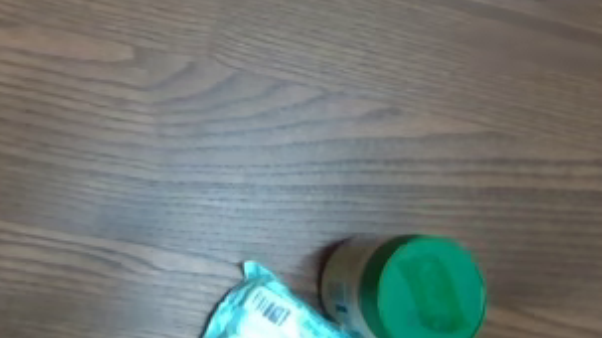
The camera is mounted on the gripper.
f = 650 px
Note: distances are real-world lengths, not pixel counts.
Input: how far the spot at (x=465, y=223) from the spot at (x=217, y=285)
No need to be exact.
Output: 7 inches
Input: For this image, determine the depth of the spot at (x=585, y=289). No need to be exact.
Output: 19 inches
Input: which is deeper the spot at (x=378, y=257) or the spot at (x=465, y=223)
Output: the spot at (x=465, y=223)
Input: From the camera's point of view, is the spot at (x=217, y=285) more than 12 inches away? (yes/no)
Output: yes
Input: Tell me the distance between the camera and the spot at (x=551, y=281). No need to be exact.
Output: 19 inches
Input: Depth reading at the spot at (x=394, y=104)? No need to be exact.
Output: 18 inches
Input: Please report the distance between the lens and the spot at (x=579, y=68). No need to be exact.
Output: 20 inches
